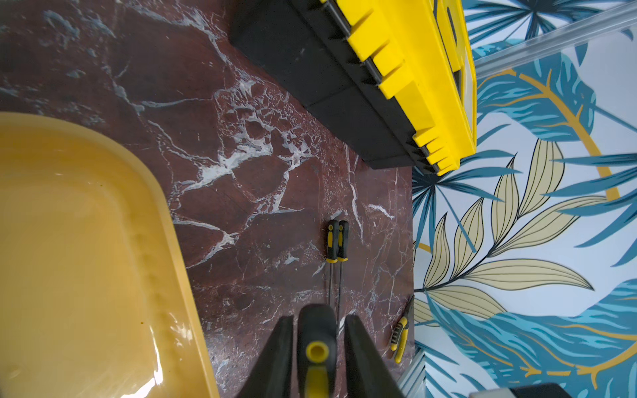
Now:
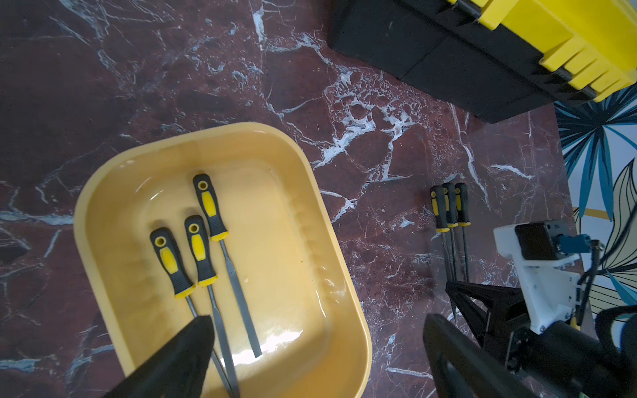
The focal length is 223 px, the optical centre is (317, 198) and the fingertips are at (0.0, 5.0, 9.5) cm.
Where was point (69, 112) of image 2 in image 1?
out of view
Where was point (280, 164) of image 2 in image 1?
[120, 185]
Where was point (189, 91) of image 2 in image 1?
out of view
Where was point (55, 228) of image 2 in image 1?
out of view
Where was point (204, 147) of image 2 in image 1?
out of view
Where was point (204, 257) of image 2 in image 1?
out of view
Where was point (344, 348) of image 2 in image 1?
out of view
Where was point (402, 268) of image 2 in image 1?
[281, 309]
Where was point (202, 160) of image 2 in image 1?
out of view
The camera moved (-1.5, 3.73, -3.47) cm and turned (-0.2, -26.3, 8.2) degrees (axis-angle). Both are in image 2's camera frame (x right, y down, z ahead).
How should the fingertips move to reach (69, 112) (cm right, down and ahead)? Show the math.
Same point in image 1: out of view, so can't triangulate
Depth ~ 19.4 cm
Right of the camera ~ -21.7 cm
Down from the camera ~ -7.0 cm
Offset = (right, down, depth) - fingertips = (-21.7, -7.0, 19.4) - (0.0, 5.0, 9.5) = (-21.7, -12.0, 9.9) cm
Between the fingers? no
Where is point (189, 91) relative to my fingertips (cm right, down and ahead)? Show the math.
Same point in image 1: out of view, so can't triangulate
Depth ~ 23.1 cm
Right of the camera ~ -13.3 cm
Down from the camera ~ -10.4 cm
Offset = (right, down, depth) - fingertips = (-13.3, -10.4, 23.1) - (0.0, 5.0, 9.5) = (-13.3, -15.4, 13.6) cm
Between the fingers? no
